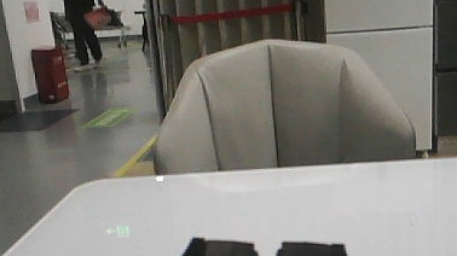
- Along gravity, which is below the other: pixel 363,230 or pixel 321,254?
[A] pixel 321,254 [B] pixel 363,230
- [B]
